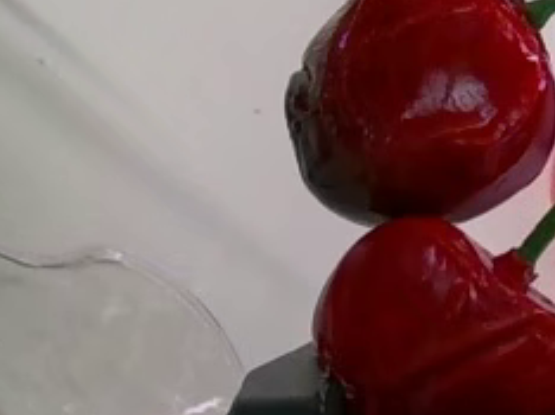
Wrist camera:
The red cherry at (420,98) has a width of 0.029 m.
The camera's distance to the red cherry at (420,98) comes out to 0.089 m.
